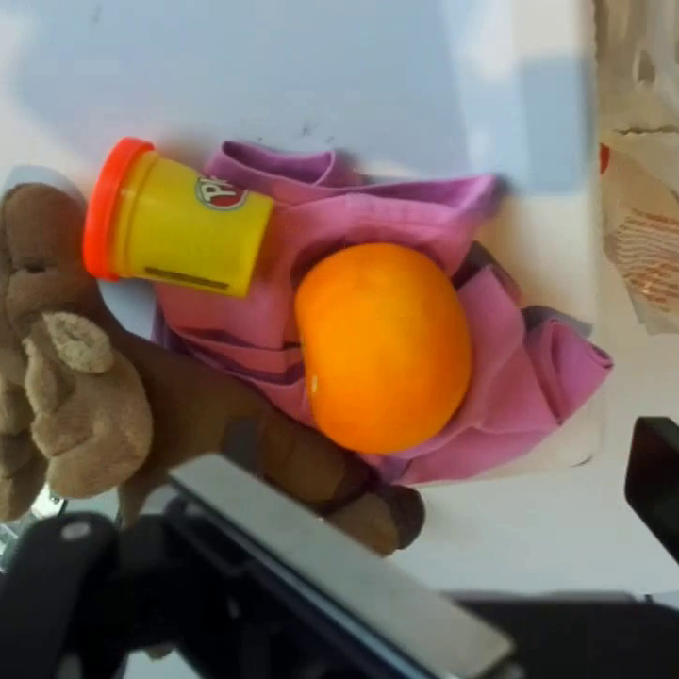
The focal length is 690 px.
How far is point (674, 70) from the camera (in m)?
0.279
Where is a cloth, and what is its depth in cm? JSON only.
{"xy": [372, 214], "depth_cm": 24.6}
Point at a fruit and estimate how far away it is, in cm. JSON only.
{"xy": [382, 350], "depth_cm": 22.3}
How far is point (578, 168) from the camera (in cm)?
24.3
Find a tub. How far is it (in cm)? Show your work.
Location: (189, 224)
Edge pixels: (88, 199), (259, 252)
Apparent size = sqrt((259 - 88)**2 + (252 - 199)**2) = 179 px
Real size ~ 5.8 cm
Depth = focal length * real size / apparent size = 690 * 5.8 / 179 = 22.4 cm
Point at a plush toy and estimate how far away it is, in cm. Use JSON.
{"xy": [206, 405], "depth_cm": 26.3}
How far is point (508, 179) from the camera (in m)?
0.251
